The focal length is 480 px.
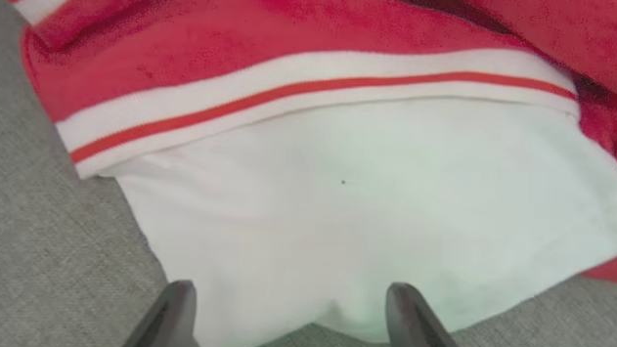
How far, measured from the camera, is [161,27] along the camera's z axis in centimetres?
15.4

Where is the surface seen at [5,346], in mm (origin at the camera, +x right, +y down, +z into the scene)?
(-86, 49, 130)

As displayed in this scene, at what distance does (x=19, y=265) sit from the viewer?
5.43 inches

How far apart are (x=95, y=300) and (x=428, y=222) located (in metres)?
0.10

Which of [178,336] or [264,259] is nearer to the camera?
[178,336]

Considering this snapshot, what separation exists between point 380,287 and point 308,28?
8.3 cm

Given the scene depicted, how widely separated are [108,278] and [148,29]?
79 millimetres

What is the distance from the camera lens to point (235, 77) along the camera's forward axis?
0.15 m

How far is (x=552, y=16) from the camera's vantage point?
0.15 meters

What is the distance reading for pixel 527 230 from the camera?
146 millimetres

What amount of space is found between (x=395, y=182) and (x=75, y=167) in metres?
0.10

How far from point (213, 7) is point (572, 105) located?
0.12 m

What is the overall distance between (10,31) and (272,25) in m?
0.09

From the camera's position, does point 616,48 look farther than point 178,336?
Yes

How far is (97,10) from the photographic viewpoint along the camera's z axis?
14.9cm

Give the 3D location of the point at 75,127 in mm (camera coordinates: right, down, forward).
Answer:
(-69, -13, 142)

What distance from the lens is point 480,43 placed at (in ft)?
0.52

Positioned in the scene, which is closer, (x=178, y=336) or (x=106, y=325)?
(x=178, y=336)

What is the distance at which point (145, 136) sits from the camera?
0.14 metres

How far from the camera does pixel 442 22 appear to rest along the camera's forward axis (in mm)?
161

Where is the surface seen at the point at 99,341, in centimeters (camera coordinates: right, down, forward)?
(-6.1, 4.9, 13.4)
